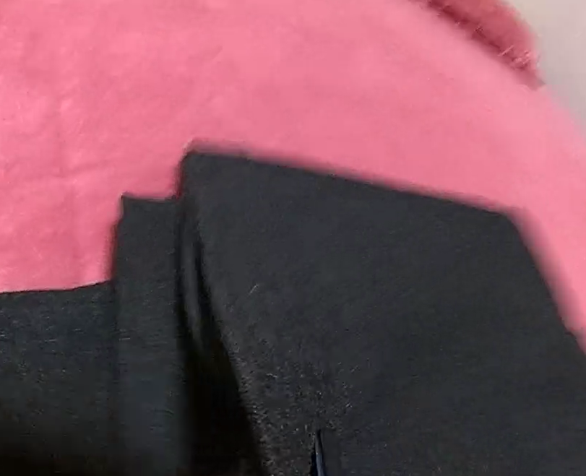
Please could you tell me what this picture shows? It shows a close-up view of dark, folded fabric resting on a pink, soft-looking surface.
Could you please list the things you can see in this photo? Folded dark fabric, pink fabric surface
What is the direct line distance between the pink bed at <2, 123> and the black garment at <364, 310>? No need to be exact. 8 inches
The black garment at <364, 310> is how far from the camera? No need to be exact. 8 inches
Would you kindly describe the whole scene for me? A piece of dark, nearly black fabric with folds in it lies on a soft-looking pink surface. A pale area shows in the top right corner, and parts of the picture are blurry.
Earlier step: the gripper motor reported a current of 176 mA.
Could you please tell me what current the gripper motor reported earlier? The gripper motor reported a current of 176 mA.
